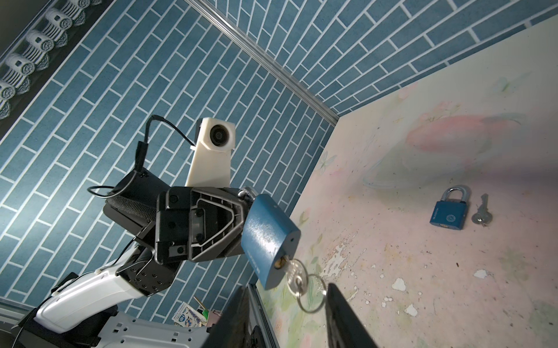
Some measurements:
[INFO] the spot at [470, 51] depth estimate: 41.3 cm.
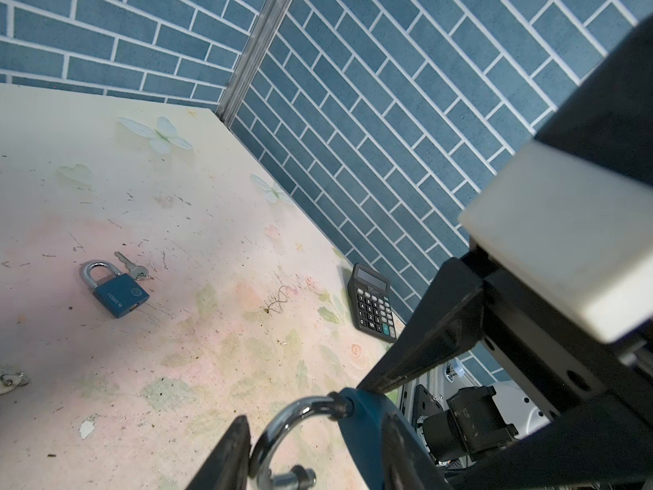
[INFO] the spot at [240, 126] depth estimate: 75.8 cm.
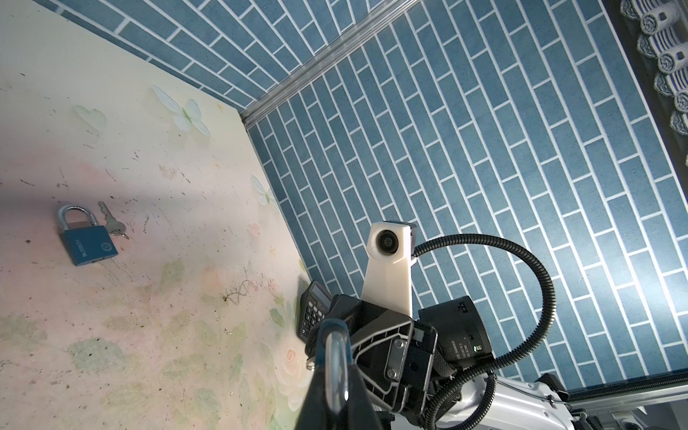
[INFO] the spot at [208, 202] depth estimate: 45.2 cm.
